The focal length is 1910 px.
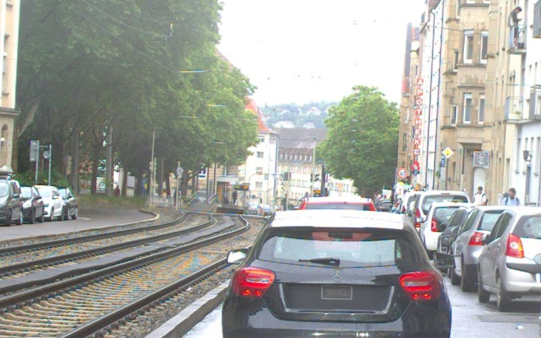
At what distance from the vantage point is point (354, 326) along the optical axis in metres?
13.9

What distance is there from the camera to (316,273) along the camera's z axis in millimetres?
13886

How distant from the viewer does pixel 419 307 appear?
13873 mm

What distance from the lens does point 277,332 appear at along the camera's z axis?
13.9 m

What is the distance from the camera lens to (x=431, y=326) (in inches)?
545

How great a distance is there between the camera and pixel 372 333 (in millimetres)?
13750

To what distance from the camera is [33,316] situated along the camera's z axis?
22.6 metres

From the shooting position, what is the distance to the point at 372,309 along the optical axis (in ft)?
45.4
